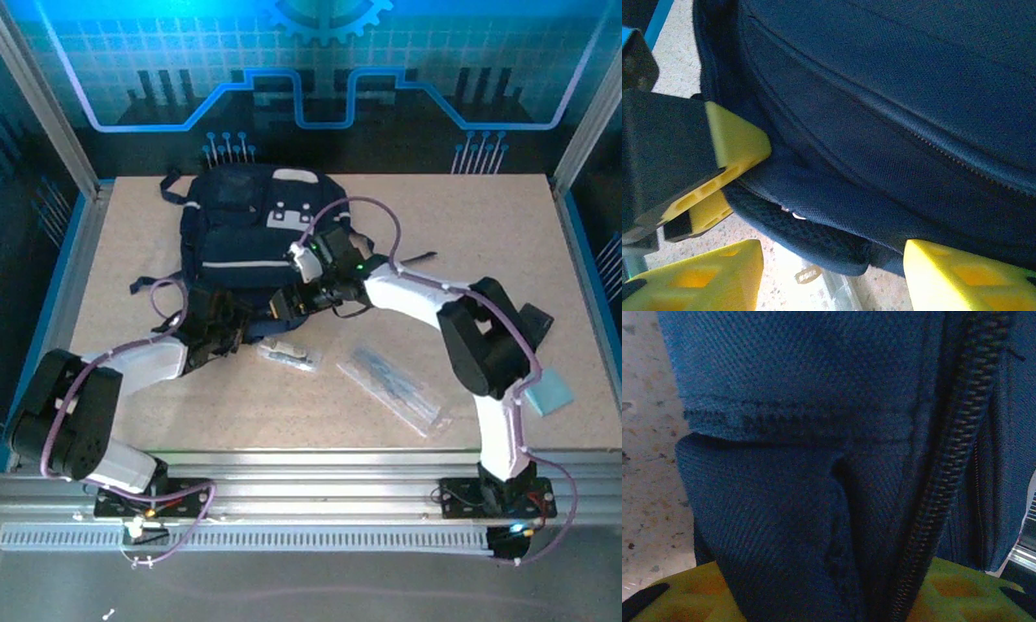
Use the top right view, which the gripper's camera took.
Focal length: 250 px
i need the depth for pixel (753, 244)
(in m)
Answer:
I'd say 0.09 m.
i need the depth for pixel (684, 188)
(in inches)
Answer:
About 4 in.
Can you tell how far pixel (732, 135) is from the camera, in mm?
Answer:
It's about 119 mm away.
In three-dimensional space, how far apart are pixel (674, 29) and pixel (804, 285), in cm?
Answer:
39 cm or so.
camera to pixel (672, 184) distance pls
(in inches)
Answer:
I'd estimate 4 in.
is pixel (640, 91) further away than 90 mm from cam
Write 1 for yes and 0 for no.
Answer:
1
